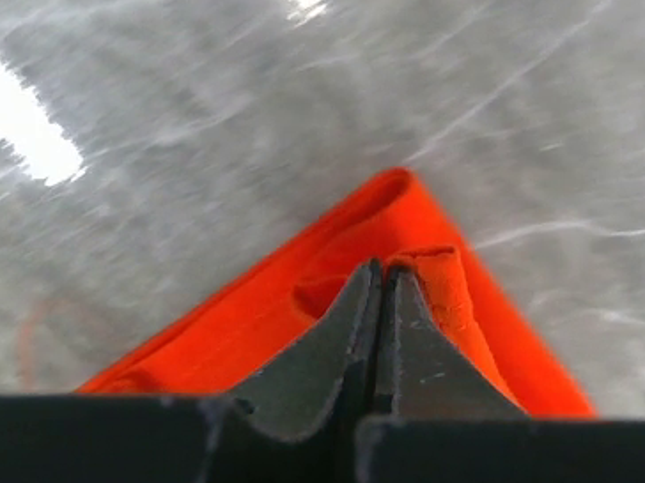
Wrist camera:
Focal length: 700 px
depth reading for the surface at (50,149): 189 millimeters
sensor-to-surface at (296,361) distance: 95 millimeters
foreground pick, the surface at (89,2) vs the surface at (201,349): the surface at (89,2)
real distance the surface at (321,222) to the surface at (296,361): 112 millimeters
range the surface at (50,149) to the surface at (504,61): 127 millimeters
